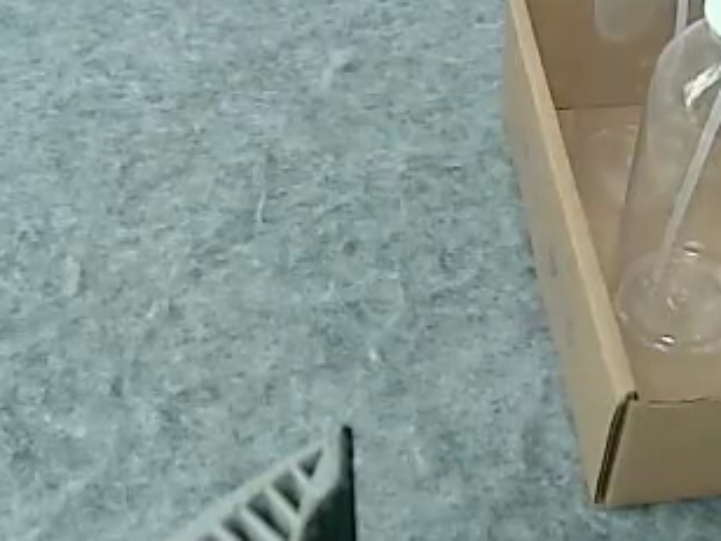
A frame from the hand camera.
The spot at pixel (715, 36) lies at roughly 24.5 cm from the camera.
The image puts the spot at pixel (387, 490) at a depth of 30.5 cm.
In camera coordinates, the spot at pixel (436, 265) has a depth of 36.0 cm.
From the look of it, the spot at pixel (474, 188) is 38.4 cm from the camera.
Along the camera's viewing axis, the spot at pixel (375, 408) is 32.5 cm out.
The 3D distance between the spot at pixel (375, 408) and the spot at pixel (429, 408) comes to 1.7 cm.
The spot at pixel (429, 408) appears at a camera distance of 32.2 cm.
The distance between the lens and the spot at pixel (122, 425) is 33.6 cm.
